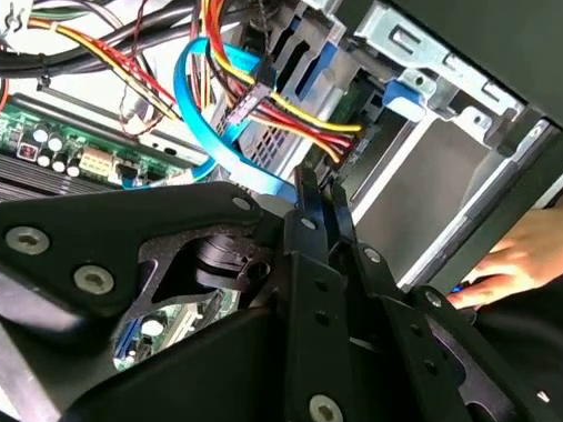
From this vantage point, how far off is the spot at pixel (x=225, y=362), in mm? 73mm
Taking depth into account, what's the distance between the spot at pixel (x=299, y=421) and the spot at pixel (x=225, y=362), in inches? 0.7in
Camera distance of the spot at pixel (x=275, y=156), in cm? 20.6cm
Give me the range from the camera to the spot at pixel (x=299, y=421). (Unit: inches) 2.3in
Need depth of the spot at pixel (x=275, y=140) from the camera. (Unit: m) 0.211m
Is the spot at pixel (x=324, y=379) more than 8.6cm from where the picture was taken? Nope
